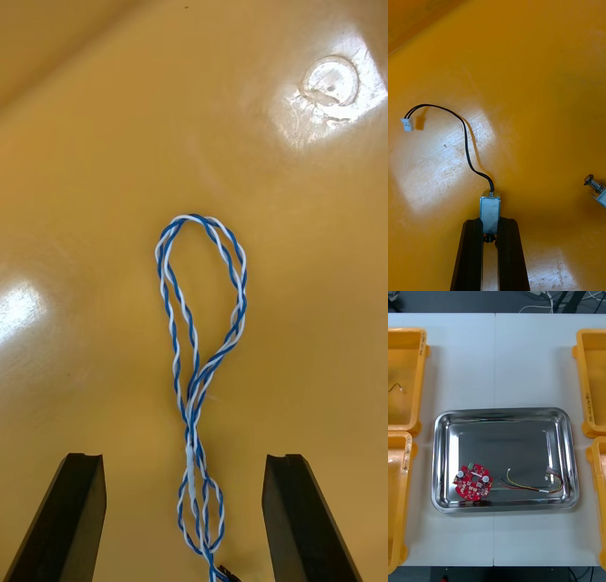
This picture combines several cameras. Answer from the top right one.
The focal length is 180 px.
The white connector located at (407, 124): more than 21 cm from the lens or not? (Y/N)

N

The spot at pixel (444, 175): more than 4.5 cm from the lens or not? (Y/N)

Y

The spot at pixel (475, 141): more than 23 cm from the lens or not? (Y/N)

N

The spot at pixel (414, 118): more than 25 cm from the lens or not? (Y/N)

N

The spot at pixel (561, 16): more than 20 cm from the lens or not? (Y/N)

N

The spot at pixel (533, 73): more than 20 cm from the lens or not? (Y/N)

N

